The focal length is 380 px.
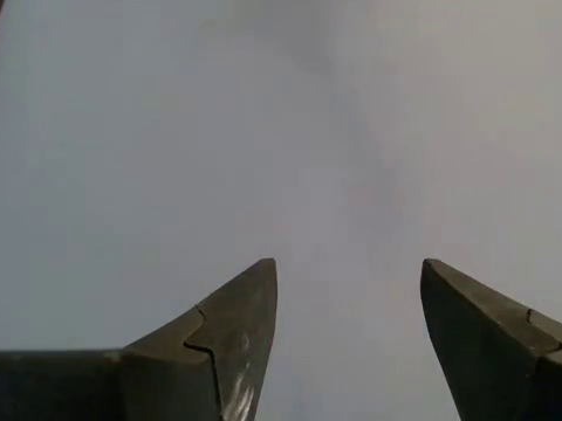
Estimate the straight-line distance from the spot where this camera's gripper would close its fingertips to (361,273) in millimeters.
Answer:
134

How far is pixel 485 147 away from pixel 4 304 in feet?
1.122

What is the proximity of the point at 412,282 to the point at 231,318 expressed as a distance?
18.7 cm

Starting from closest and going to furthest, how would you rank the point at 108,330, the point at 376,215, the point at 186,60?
the point at 108,330 < the point at 376,215 < the point at 186,60

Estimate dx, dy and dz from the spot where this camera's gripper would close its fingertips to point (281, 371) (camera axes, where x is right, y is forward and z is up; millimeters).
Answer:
(-20, 106, -72)

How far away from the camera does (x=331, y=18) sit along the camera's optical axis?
0.358 metres

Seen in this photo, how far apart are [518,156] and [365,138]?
0.382ft

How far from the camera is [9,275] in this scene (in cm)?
25.2

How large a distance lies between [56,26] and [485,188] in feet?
1.325

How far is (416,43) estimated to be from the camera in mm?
335

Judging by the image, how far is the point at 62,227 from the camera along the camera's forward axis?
0.266 m

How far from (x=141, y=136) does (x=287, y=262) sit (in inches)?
6.07

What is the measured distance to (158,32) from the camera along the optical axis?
36.0cm

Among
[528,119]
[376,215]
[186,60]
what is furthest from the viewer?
[186,60]

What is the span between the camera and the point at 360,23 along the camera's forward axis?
0.352m

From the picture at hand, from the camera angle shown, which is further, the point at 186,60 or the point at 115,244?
the point at 186,60

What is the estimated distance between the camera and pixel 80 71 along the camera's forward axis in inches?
13.38

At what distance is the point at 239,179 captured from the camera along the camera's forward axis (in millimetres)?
276

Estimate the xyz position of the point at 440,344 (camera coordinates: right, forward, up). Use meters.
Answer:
(0.039, 0.088, -0.033)

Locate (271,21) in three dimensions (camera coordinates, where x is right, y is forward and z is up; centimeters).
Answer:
(-0.9, 36.0, 17.9)

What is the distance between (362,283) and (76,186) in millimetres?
211

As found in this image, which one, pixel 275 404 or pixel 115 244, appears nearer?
pixel 275 404

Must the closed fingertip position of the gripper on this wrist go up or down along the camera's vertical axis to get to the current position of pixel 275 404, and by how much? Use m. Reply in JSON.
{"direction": "down", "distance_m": 0.087}

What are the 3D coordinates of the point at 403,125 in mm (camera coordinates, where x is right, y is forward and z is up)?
(97, 291, 67)

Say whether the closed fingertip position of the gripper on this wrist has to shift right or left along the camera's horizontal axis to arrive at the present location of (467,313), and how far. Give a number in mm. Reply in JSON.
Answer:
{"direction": "right", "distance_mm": 18}

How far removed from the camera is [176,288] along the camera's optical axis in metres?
0.241

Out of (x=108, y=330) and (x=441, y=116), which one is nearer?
(x=108, y=330)
